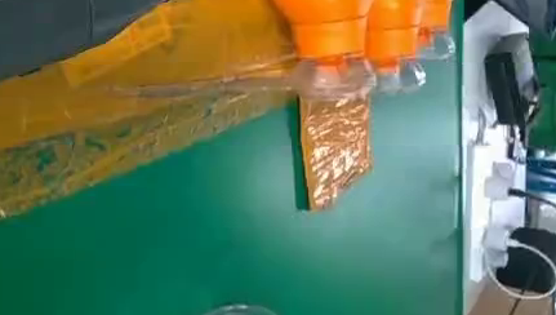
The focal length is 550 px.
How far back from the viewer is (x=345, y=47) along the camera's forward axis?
1.283ft

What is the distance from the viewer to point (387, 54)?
1.477ft

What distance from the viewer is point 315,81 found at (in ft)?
1.303

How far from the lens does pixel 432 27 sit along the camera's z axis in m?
0.522

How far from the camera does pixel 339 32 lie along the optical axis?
1.262 feet
